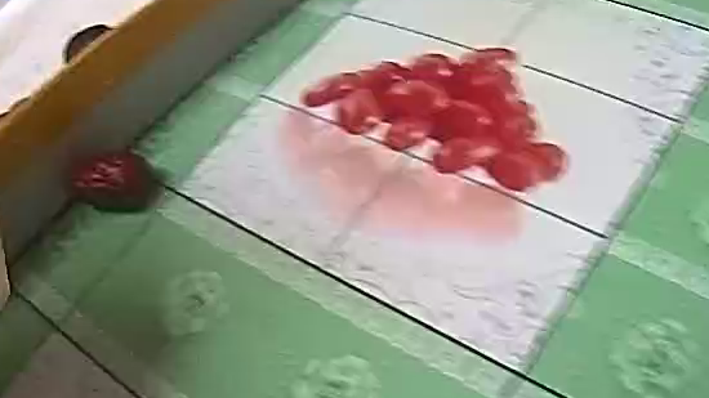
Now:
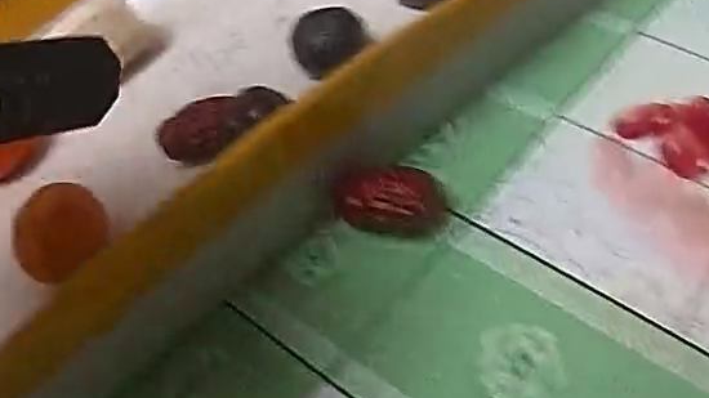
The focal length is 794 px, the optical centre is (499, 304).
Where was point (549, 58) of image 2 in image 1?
[267, 47]
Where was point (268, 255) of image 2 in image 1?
[26, 235]
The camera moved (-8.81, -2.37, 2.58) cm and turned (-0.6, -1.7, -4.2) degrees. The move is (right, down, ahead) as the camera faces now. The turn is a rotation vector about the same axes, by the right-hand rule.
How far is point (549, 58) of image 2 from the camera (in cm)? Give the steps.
In image 1: (267, 47)
Lens distortion: too large to triangulate
Depth ≈ 25.4 cm
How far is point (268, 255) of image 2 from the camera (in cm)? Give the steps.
In image 1: (26, 235)
Lens distortion: too large to triangulate
Depth ≈ 21.5 cm
